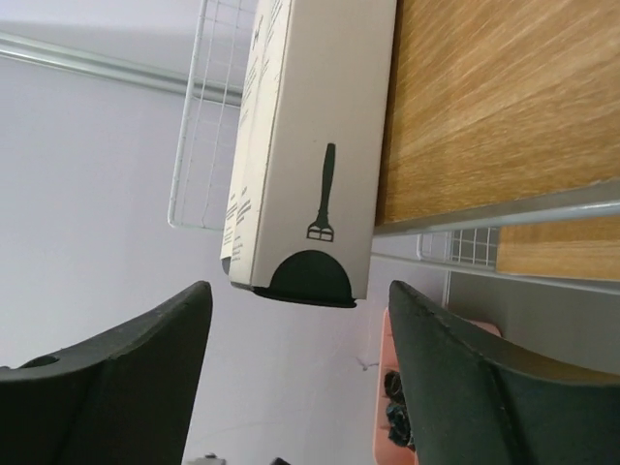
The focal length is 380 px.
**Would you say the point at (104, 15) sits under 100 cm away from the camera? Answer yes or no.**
yes

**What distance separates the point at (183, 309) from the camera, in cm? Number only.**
11.2

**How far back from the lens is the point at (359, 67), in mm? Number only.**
113

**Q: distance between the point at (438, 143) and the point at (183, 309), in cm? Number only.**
8.4

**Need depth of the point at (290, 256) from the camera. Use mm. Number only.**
103

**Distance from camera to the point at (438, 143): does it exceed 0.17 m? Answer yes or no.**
no

